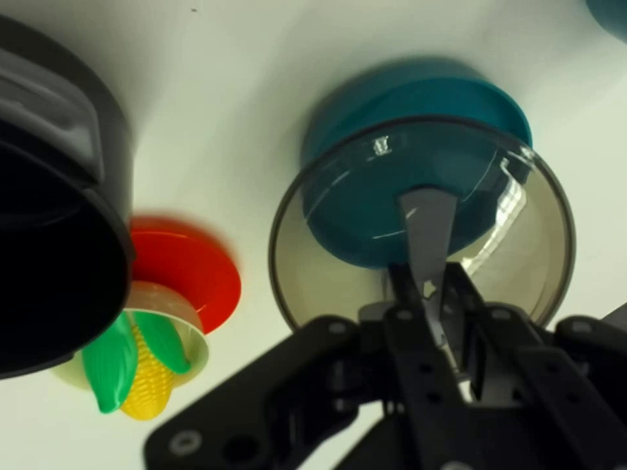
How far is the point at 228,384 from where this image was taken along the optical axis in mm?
101

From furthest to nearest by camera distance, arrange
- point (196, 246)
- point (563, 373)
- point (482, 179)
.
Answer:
point (196, 246) → point (482, 179) → point (563, 373)

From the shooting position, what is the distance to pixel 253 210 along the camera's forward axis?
25.6 cm

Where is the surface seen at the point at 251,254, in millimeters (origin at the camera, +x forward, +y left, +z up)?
(275, 35, -11)

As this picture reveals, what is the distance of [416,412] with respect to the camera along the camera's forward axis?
0.08 m

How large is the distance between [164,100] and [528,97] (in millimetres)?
176

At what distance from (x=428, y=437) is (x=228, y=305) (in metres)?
0.22

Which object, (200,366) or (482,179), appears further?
(200,366)

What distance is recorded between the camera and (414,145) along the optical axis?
17.4 centimetres

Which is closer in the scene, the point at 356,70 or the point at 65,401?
the point at 356,70

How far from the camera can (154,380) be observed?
0.831ft

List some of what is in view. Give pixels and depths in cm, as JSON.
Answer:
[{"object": "red dish", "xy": [187, 267], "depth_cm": 26.0}, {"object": "small teal pan", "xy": [418, 97], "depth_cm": 21.0}, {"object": "lid", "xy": [337, 281], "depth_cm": 19.3}]

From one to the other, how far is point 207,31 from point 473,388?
163 mm

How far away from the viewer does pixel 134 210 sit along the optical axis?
0.789 ft

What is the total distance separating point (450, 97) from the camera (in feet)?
0.71

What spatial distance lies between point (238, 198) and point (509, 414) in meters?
0.18

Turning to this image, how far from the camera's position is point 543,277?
0.18m

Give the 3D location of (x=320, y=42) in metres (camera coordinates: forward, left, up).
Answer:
(0.204, -0.003, 0.082)
